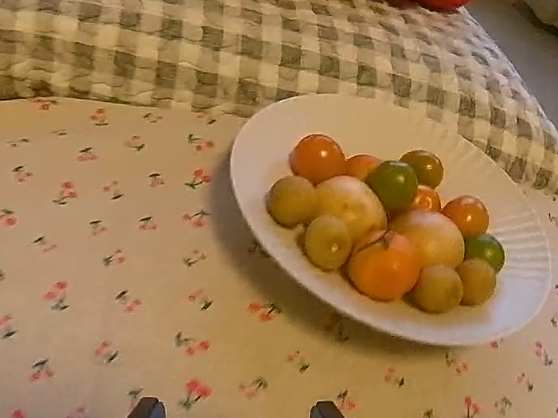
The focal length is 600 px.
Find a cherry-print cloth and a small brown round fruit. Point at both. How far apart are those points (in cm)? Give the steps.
Cherry-print cloth: pixel (9, 270), depth ≈ 30.6 cm
Small brown round fruit: pixel (438, 291), depth ≈ 30.1 cm
Offset across the image ≈ 23.0 cm
Depth offset = 30.6 - 30.1 = 0.5 cm
Total distance = √(offset across the image² + depth offset²) = √(23.0² + 0.5²) = 23.0 cm
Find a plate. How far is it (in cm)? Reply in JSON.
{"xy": [367, 126], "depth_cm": 40.5}
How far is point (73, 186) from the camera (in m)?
0.355
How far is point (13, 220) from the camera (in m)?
0.329
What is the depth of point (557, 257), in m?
0.428
